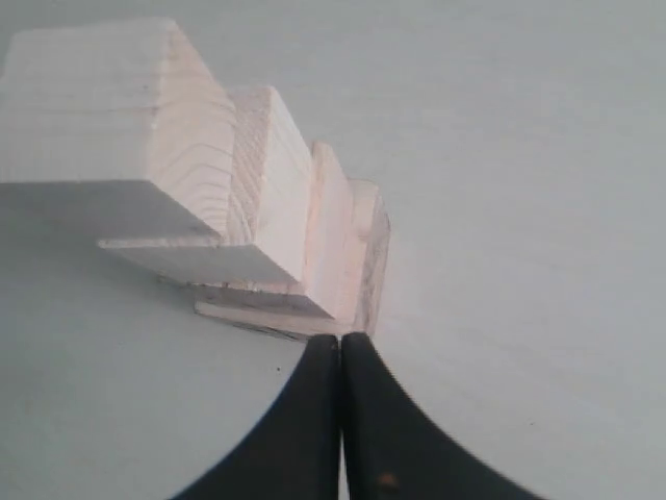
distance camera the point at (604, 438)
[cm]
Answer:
around 27cm
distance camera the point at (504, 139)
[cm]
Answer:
around 33cm
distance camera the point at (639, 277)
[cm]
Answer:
around 29cm
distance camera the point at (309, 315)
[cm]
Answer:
around 23cm
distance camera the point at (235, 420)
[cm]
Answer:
around 31cm
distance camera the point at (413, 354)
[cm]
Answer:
around 30cm
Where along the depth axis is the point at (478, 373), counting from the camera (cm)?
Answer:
around 29cm
